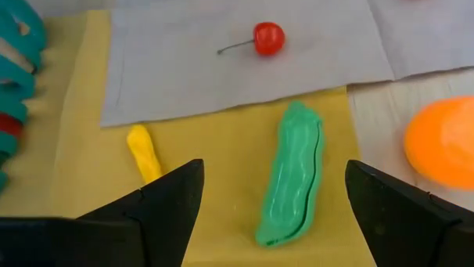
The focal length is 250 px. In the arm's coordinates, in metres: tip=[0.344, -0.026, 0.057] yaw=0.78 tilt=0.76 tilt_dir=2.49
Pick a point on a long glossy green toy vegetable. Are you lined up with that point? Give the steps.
Long glossy green toy vegetable: pixel (287, 215)
Going straight down, the gripper lands at: (279, 188)
Error right in the image ≈ 0.004 m
Error up in the image ≈ -0.015 m
Image right, in the arm's axes = (cos(yaw), sin(yaw)) = (cos(0.78), sin(0.78)) = (0.711, 0.703)
Image up, in the arm's axes = (-sin(yaw), cos(yaw)) = (-0.703, 0.711)
Move = error right × image right + error up × image up = 0.004 × (0.711, 0.703) + (-0.015) × (-0.703, 0.711) = (0.013, -0.008) m
Target = tip + move = (0.344, -0.026) + (0.013, -0.008) = (0.357, -0.034) m
Length of the move = √(0.013² + (-0.008)²) = 0.015 m
Lined up (within 0.02 m)? 0.015 < 0.02, so yes
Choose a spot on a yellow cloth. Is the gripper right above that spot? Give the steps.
Yellow cloth: pixel (72, 170)
Going straight down, the gripper lands at: (279, 188)
Error right in the image ≈ -0.155 m
Error up in the image ≈ 0.020 m
Image right, in the arm's axes = (cos(yaw), sin(yaw)) = (cos(0.78), sin(0.78)) = (0.711, 0.703)
Image up, in the arm's axes = (-sin(yaw), cos(yaw)) = (-0.703, 0.711)
Move = error right × image right + error up × image up = -0.155 × (0.711, 0.703) + 0.020 × (-0.703, 0.711) = (-0.124, -0.095) m
Target = tip + move = (0.344, -0.026) + (-0.124, -0.095) = (0.220, -0.121) m
Length of the move = √((-0.124)² + (-0.095)²) = 0.156 m
Lined up (within 0.02 m)? 0.156 ≥ 0.02, so no
